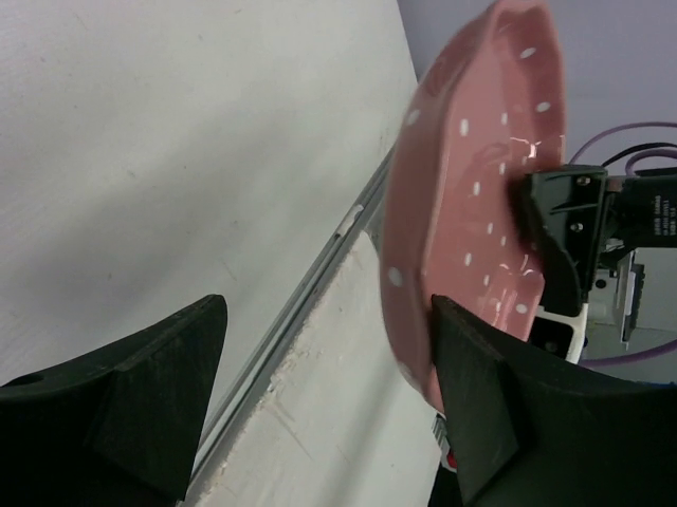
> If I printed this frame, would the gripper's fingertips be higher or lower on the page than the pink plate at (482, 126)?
lower
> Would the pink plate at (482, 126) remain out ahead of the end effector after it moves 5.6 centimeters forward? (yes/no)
yes
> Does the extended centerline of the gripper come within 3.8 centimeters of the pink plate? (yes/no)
no
